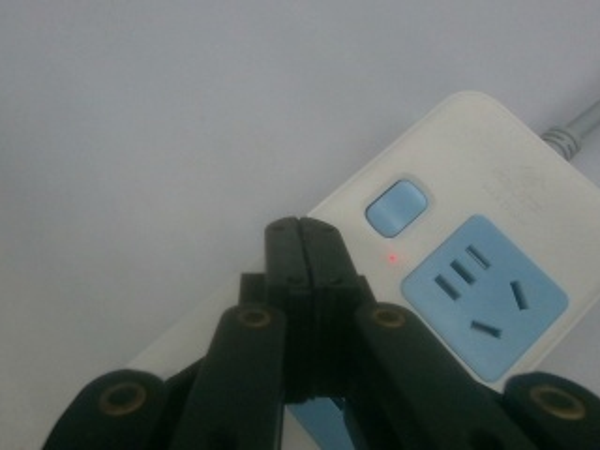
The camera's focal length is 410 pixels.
Find out if the embossed marking at (525, 179) is farther than 8 centimeters from the camera
=> Yes.
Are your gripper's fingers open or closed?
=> Closed
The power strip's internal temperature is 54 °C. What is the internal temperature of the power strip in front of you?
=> 54 °C
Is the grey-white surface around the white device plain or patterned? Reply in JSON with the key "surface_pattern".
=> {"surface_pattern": "plain"}
closer to camera: the spot at (533, 304) or the spot at (368, 150)?
=> The spot at (533, 304) is closer to the camera.
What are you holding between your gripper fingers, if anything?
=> Nothing
